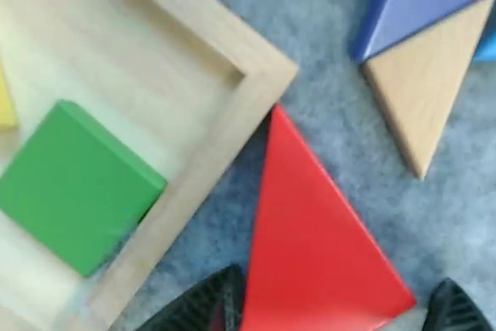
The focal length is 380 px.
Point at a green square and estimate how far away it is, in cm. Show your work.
Position in the image: (75, 187)
Opposite edges: (24, 145), (130, 231)
Span in pixels = sqrt((130 - 24)^2 + (231 - 145)^2) = 136 px
Actual span ≈ 3.5 cm
Distance from the camera = focal length * actual span / span in pixels = 380 * 3.5 / 136 = 9.8 cm
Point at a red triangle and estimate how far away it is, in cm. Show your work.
Position in the image: (323, 286)
Opposite edges: (251, 257), (401, 280)
Span in pixels = sqrt((401 - 251)^2 + (280 - 257)^2) = 152 px
Actual span ≈ 4.3 cm
Distance from the camera = focal length * actual span / span in pixels = 380 * 4.3 / 152 = 10.8 cm
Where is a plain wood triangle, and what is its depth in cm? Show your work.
Position in the image: (417, 77)
Opposite edges: (376, 56), (458, 89)
Span in pixels = sqrt((458 - 376)^2 + (89 - 56)^2) = 88 px
Actual span ≈ 2.2 cm
Distance from the camera = focal length * actual span / span in pixels = 380 * 2.2 / 88 = 9.5 cm
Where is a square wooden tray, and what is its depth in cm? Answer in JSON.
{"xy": [174, 74], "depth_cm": 10.6}
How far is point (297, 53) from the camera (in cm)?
10.6
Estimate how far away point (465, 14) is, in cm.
9.4
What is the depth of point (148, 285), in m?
0.121
